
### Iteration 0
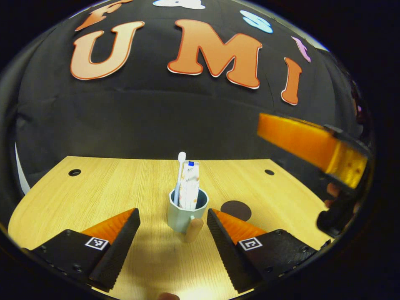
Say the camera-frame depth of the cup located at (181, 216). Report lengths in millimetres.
224
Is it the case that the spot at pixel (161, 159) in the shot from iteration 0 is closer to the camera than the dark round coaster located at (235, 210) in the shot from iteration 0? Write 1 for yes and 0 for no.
0
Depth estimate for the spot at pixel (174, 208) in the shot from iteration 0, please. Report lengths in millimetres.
223

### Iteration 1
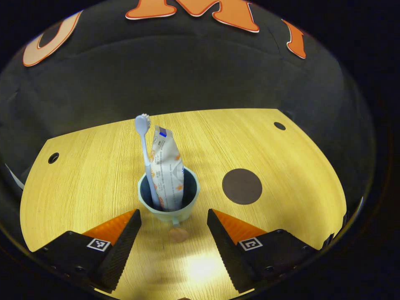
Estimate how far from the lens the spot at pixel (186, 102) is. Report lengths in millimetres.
423
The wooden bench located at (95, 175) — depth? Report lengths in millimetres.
257
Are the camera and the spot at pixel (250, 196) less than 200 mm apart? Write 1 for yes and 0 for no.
0
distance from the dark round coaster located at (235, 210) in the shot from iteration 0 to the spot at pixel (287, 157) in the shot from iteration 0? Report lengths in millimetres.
707
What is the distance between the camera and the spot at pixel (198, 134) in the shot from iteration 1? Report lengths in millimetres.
406
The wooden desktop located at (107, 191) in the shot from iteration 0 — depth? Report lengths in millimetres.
315
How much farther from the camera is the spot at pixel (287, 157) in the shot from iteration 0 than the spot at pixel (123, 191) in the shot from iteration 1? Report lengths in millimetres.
562
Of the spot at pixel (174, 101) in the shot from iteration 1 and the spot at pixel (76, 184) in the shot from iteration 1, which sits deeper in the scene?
spot at pixel (174, 101) in the shot from iteration 1
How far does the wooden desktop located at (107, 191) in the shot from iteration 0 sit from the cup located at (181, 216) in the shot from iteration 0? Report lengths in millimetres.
262
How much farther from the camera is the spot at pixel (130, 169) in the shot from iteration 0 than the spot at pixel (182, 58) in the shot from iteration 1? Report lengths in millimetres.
170
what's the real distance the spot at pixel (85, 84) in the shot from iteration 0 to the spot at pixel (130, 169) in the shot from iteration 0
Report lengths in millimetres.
434
